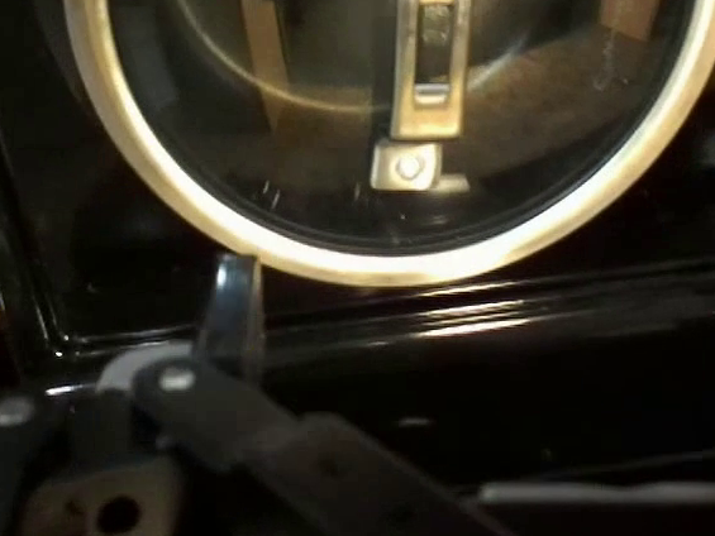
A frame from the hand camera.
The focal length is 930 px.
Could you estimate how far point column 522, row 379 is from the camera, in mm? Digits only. 456
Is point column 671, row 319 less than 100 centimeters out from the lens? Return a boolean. true
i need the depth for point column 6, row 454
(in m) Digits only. 0.101
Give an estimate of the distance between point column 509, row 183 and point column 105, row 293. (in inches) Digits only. 7.6
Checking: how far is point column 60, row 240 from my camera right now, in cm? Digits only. 41.2
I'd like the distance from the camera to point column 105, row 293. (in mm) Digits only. 431
